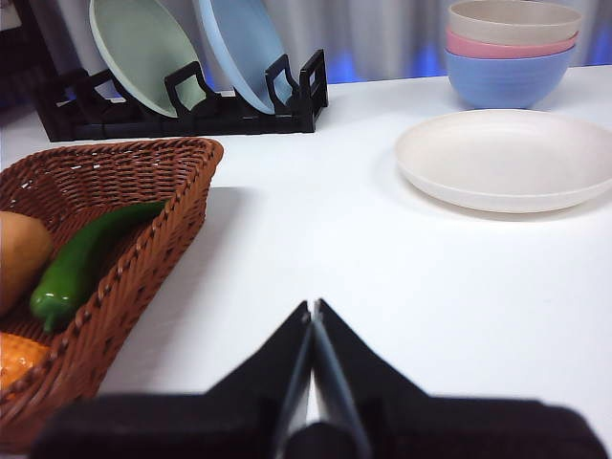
Tell me the distance from the camera to the cream plate seen at 507,158. 43.2cm
What is the depth value of the corn seen at 17,356? 21.7cm
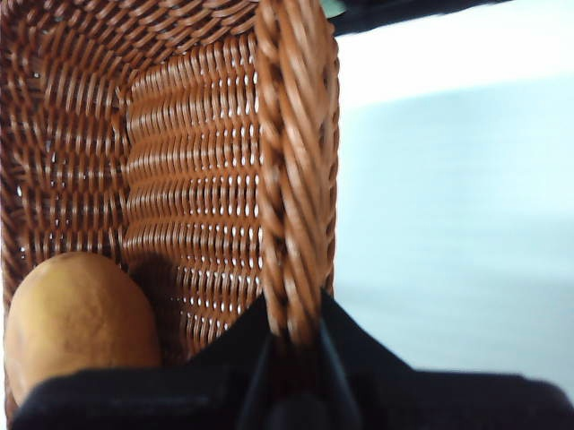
Tell me the distance from the camera to the potato seen at 76,313. 16.7cm
What is the depth value of the spot at 126,230? 23.6cm
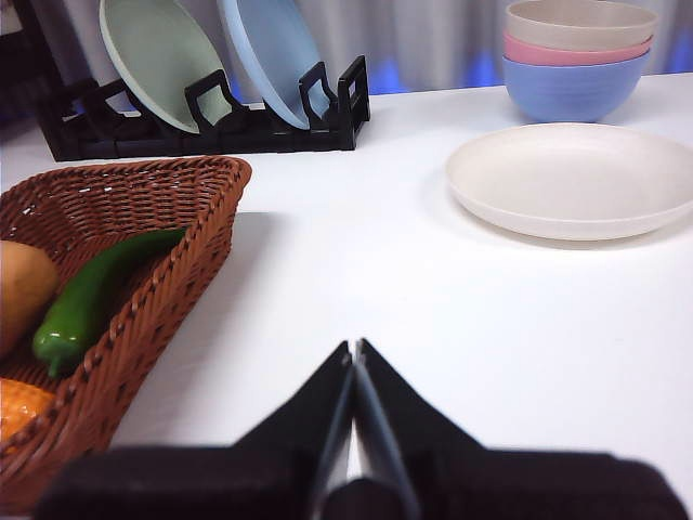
Tell me the distance from the camera to the orange-yellow corn seen at 20,404. 21.9cm
What is the depth value of the basket seen at 164,262? 26.9cm
